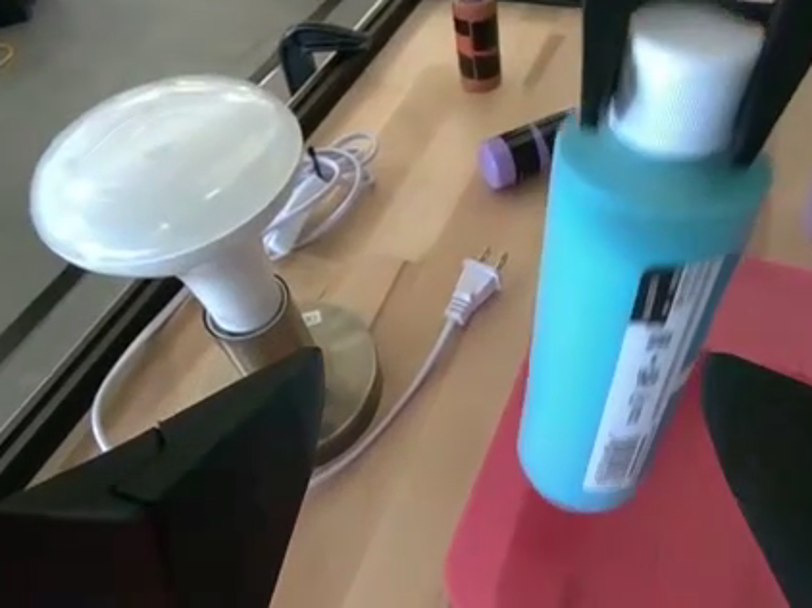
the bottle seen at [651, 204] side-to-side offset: Right: 2.9cm
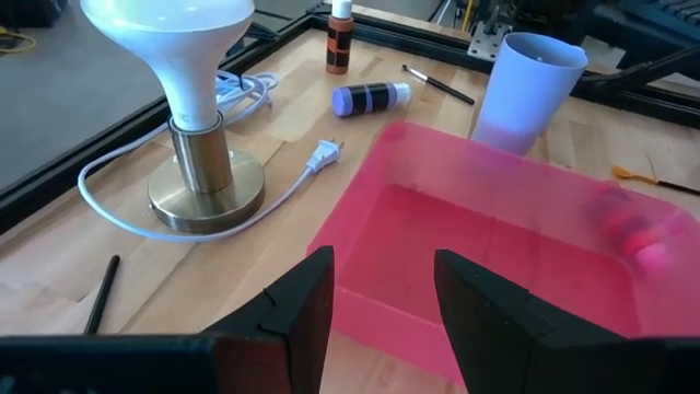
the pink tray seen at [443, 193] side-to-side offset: Right: 7.7cm
